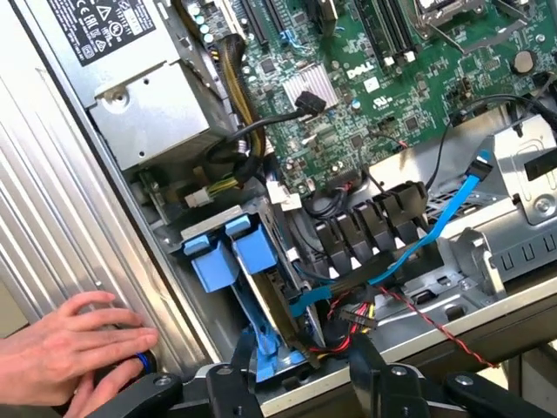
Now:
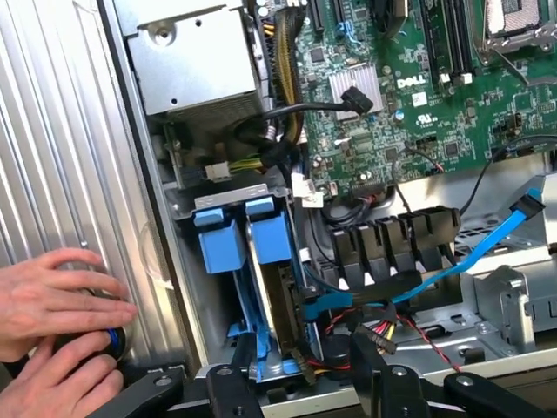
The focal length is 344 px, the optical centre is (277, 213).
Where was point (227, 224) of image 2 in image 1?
[214, 246]
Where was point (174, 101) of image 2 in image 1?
[142, 153]
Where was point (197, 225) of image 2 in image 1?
[188, 254]
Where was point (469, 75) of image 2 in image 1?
[411, 53]
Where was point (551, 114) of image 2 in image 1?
[497, 70]
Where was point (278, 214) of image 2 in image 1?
[256, 228]
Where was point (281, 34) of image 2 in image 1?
[225, 63]
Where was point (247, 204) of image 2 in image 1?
[226, 226]
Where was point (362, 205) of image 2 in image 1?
[340, 193]
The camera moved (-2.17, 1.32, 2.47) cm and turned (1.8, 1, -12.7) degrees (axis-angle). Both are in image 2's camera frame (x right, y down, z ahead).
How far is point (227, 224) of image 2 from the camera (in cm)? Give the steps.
In image 1: (214, 246)
Lens distortion: small
With the camera's turn undone = (214, 246) rotated by (-1.8, -1, 12.7) degrees = (201, 242)
Disparity in x = 201 − 227 = -26 px
Pixels from centre = 201 − 277 = -76 px
Depth = (focal length × move right − pixels from centre × move ahead) / disparity = (344 × (-2.17) − (-76) × 2.47) / (-26) = (-746.48 − (-187.72)) / (-26) = -558.76 / (-26) = 21.5 cm
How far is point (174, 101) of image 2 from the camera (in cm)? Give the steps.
In image 1: (142, 153)
Lens distortion: small
With the camera's turn undone = (142, 153) rotated by (-1.8, -1, 12.7) degrees = (151, 135)
Disparity in y = 135 − 101 = 34 px
Pixels from centre = 135 − 213 = -78 px
Depth = (focal length × move down − pixels from centre × move ahead) / disparity = (344 × 1.32 − (-78) × 2.47) / 34 = (454.08 − (-192.66)) / 34 = 646.74 / 34 = 19.0 cm
